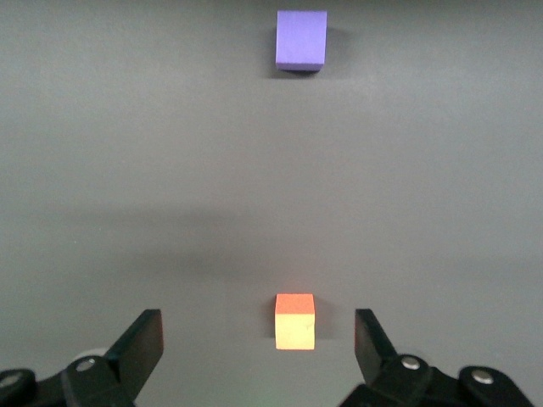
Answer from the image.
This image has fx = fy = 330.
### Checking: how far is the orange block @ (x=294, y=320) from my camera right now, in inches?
19.5 in

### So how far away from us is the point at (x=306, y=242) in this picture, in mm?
528 mm

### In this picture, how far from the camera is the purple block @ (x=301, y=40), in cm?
40.3 cm

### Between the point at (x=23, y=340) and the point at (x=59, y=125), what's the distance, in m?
0.413 m

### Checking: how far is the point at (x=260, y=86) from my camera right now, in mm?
474 mm

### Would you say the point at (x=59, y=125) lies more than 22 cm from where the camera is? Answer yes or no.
yes

